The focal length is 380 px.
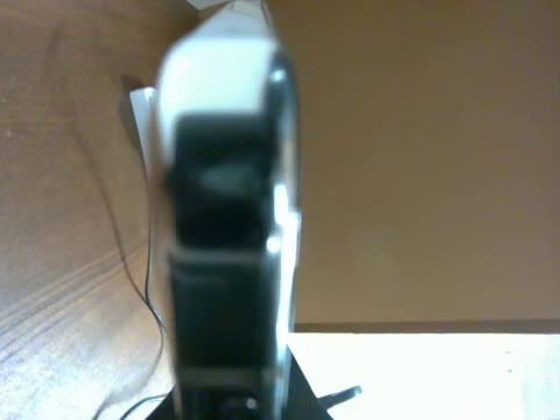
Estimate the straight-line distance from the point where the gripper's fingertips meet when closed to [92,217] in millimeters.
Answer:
362

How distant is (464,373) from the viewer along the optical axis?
2.156m

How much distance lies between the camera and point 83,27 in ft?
1.402

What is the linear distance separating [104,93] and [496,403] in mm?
2512

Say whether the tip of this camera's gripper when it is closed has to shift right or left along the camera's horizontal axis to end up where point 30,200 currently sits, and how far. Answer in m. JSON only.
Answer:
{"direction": "left", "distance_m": 0.213}

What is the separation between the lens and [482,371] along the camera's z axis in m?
2.139

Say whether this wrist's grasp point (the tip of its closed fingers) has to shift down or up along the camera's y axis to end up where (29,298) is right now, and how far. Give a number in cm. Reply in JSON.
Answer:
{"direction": "down", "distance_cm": 4.1}

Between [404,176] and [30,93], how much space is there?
0.725 m

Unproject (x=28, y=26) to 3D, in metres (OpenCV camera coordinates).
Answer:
(-0.241, -0.176, 0.343)

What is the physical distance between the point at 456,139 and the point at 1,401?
858 mm

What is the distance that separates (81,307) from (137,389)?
5.47 inches

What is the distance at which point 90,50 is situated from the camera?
434 mm

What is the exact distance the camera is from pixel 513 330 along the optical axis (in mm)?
868

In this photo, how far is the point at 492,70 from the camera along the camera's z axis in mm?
797

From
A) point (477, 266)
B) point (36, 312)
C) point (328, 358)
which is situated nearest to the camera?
point (36, 312)

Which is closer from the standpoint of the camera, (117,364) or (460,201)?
(117,364)

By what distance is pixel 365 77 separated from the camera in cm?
83.6

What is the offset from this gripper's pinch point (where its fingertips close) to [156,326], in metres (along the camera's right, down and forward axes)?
(-0.158, 0.123, 0.404)

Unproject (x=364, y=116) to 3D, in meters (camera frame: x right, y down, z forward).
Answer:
(0.184, -0.206, 0.848)

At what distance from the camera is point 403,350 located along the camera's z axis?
219.2 cm

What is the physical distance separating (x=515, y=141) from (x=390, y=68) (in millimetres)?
297

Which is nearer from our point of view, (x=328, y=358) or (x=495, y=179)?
(x=495, y=179)

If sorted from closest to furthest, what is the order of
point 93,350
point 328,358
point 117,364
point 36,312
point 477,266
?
point 36,312 < point 93,350 < point 117,364 < point 477,266 < point 328,358

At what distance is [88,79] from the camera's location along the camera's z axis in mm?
424

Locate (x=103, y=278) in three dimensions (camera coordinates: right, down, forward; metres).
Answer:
(-0.195, 0.075, 0.402)

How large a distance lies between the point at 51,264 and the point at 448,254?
793mm

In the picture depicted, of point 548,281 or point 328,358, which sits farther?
point 328,358
